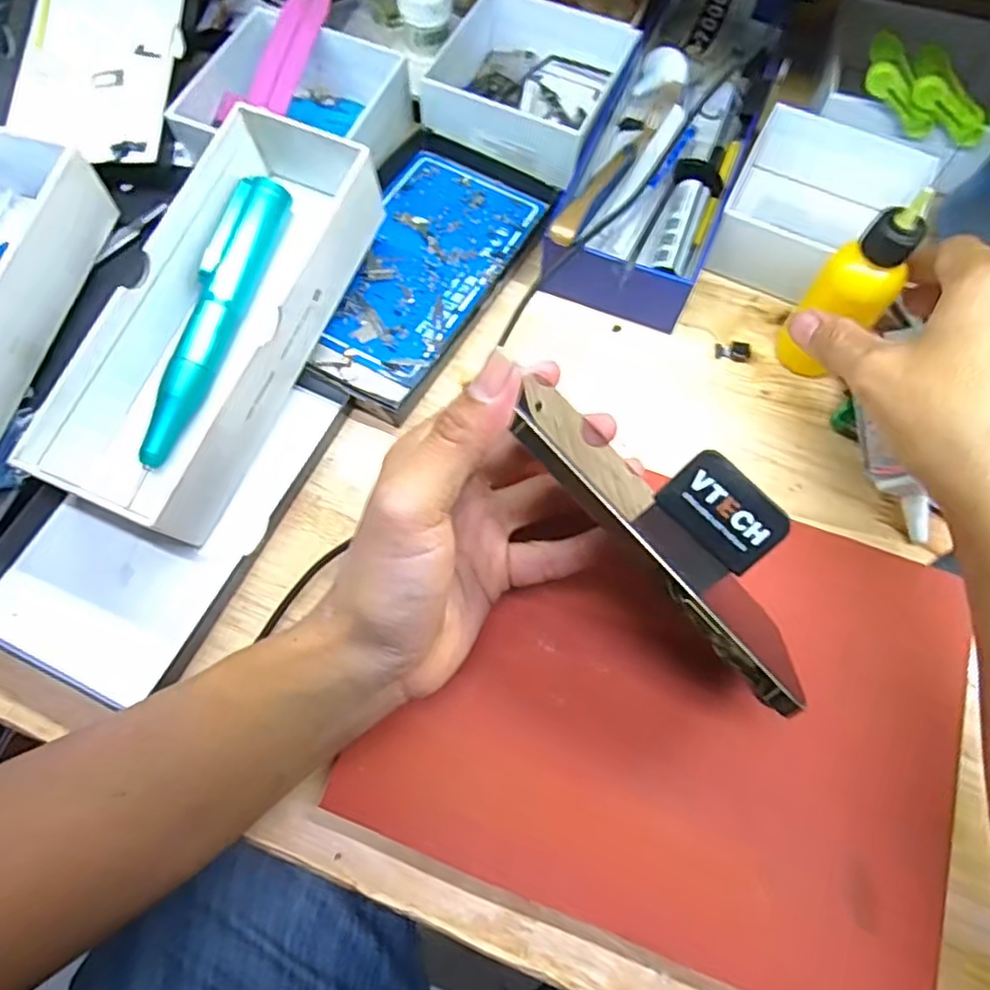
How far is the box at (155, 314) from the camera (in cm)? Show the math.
Opposite edges: (324, 133), (104, 508)
Physical size ≈ 21.5 cm
Size in the image = √((324 − 104)² + (508 − 133)²) = 435 px
Focal length ≈ 660 px
Depth = focal length × physical size ÷ size in the image = 660 × 21.5 ÷ 435 = 32.6 cm
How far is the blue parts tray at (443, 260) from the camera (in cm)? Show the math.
Opposite edges: (482, 154), (366, 410)
Physical size ≈ 15.7 cm
Size in the image = √((482 − 366)² + (410 − 154)²) = 281 px
Depth = focal length × physical size ÷ size in the image = 660 × 15.7 ÷ 281 = 36.9 cm
